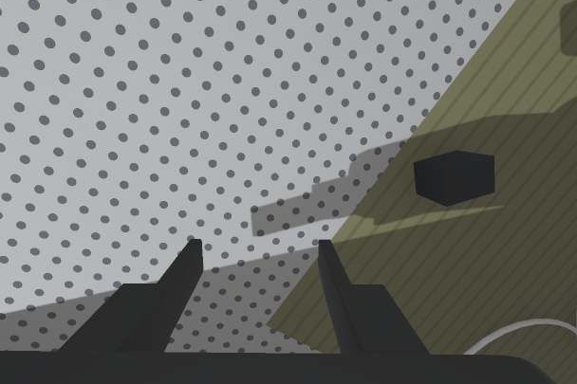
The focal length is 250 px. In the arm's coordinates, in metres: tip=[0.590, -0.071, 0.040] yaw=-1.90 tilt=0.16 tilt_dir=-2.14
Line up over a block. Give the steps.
Block: at (455, 176)
Going straight down, the gripper lands at: (256, 230)
Offset right in the picture ≈ 0.127 m
Offset up in the picture ≈ 0.041 m
Picture right, in the arm's axes = (cos(yaw), sin(yaw)) = (cos(-1.90), sin(-1.90)) = (-0.323, -0.946)
Picture up, in the arm's axes = (-sin(yaw), cos(yaw)) = (0.946, -0.323)
Move = offset right × picture right + offset up × picture up = 0.127 × (-0.323, -0.946) + 0.041 × (0.946, -0.323) = (-0.002, -0.133) m
New position = tip + move = (0.590, -0.071) + (-0.002, -0.133) = (0.588, -0.204) m
Length of the move = √((-0.002)² + (-0.133)²) = 0.133 m
Lined up before the move (within 0.02 m)? 0.133 ≥ 0.02, so no
